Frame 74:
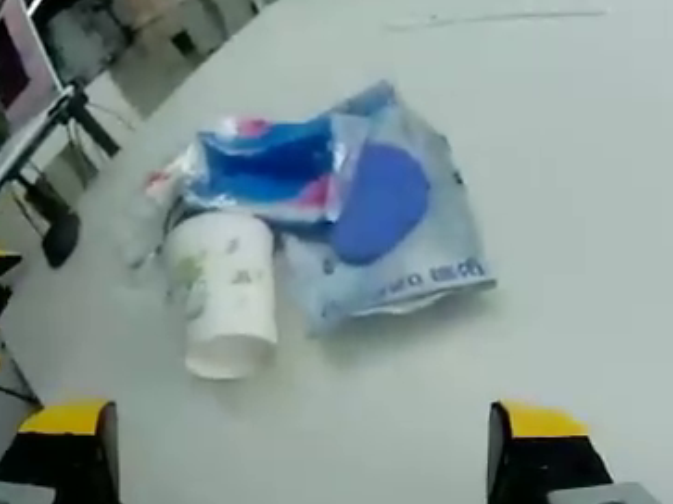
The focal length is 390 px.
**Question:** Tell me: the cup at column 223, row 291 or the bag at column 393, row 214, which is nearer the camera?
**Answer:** That would be the cup.

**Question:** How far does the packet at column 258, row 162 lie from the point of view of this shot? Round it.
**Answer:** It's 29 cm away.

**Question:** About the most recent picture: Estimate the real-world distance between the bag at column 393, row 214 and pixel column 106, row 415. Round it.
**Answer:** roughly 20 cm

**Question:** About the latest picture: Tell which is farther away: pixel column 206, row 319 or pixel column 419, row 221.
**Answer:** Pixel column 419, row 221 is farther.

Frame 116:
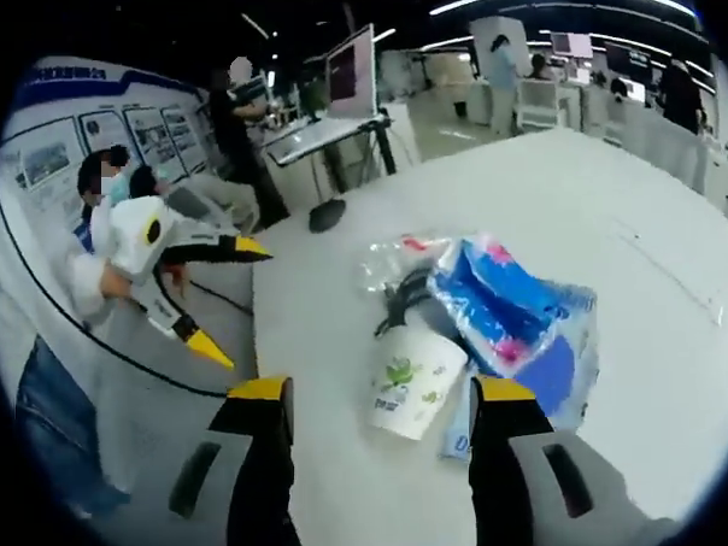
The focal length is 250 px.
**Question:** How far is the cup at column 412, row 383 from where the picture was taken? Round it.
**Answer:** That's 17 cm.

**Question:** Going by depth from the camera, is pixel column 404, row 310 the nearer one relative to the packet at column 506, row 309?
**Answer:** no

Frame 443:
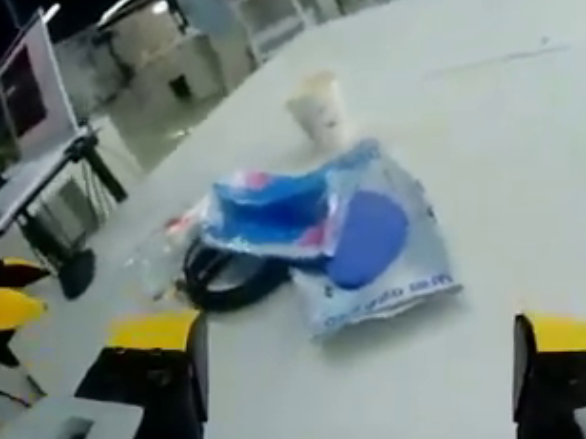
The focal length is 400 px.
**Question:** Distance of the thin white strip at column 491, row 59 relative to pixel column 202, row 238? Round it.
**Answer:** Somewhere around 43 cm.

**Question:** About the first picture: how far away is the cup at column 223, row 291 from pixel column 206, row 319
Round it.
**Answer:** 2 cm

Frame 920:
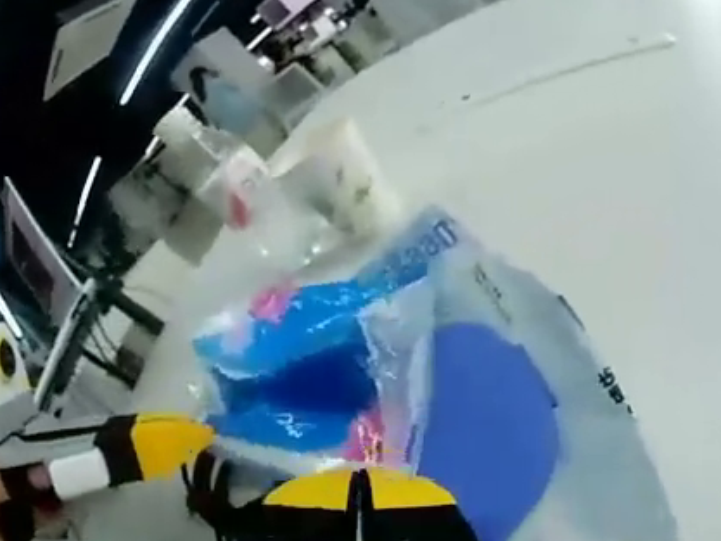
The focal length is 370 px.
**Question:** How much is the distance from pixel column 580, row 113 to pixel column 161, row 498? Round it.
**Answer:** Around 46 cm.

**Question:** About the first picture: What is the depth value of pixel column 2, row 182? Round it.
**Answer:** Close to 42 cm.

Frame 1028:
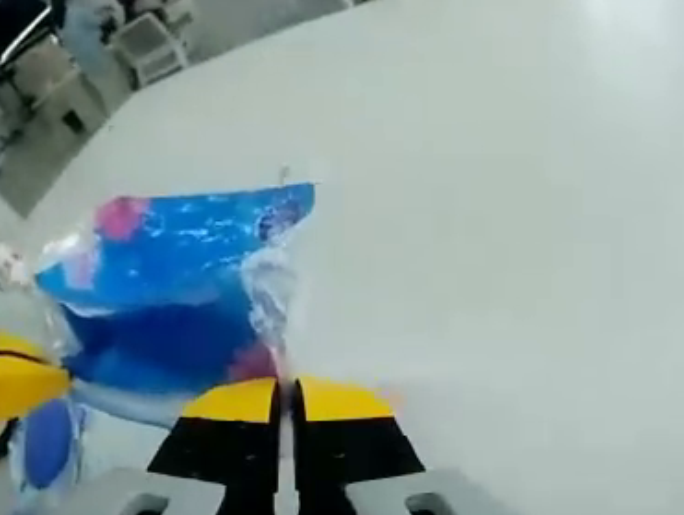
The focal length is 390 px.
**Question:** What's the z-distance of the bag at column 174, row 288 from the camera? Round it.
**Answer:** I'd say 14 cm.

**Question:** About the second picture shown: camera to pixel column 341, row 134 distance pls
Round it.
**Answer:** That's 50 cm.

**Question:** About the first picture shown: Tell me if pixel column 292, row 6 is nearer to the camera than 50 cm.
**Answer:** no

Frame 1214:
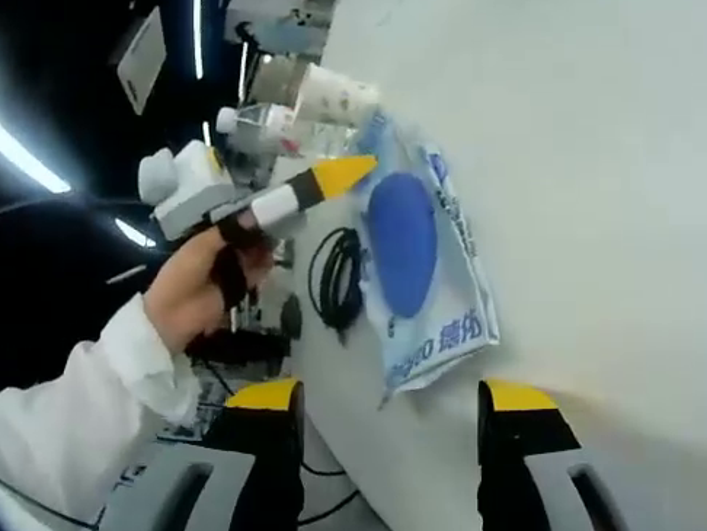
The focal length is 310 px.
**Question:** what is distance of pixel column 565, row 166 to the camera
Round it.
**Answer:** Somewhere near 10 cm.

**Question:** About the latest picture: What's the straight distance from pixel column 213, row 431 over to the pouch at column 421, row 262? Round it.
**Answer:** Looks like 14 cm.

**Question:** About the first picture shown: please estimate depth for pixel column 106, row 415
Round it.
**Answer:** 8 cm from the camera.

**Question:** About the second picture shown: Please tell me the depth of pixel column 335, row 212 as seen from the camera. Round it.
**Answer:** It's 49 cm away.

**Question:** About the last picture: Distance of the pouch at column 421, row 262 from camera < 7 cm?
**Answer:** no

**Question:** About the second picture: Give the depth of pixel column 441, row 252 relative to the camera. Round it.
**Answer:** About 28 cm from the camera.

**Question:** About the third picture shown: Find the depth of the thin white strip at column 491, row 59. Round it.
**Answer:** Depth: 46 cm.

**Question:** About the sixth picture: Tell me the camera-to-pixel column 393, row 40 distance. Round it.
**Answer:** Its depth is about 28 cm.

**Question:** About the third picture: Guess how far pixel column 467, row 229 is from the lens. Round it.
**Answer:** Roughly 29 cm.

